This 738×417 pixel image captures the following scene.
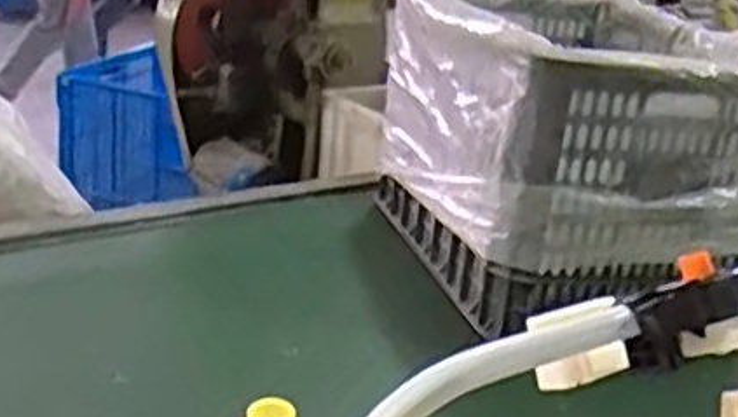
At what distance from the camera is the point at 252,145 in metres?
2.590

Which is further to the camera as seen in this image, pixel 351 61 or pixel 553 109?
pixel 351 61

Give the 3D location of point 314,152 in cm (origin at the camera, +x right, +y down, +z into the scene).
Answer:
(-13.5, -13.9, 257.3)

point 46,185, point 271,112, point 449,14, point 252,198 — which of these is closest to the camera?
point 449,14

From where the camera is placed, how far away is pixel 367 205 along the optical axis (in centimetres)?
179.2

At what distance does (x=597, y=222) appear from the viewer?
4.352 feet

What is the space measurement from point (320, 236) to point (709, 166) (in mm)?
607

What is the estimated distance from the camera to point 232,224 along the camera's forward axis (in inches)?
64.18

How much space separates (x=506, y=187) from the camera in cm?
131.4

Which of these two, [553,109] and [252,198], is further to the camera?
[252,198]

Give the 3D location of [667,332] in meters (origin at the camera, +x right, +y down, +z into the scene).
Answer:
(0.141, 0.059, 0.483)

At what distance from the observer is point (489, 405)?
1.129 metres

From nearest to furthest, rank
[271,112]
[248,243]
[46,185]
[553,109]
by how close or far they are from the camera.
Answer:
1. [553,109]
2. [248,243]
3. [46,185]
4. [271,112]

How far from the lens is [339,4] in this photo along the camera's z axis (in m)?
2.365

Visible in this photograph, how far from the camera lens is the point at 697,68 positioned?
50.28 inches

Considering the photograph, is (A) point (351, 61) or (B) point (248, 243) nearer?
(B) point (248, 243)

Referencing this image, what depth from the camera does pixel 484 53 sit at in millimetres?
1355

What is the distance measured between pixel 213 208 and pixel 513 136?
59.1 centimetres

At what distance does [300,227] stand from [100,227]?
0.307 metres

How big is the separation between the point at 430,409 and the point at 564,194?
893mm

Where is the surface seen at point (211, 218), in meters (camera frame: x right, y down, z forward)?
(-0.248, 0.016, 1.636)

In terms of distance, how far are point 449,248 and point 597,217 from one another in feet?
0.927

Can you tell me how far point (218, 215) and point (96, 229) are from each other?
7.91 inches
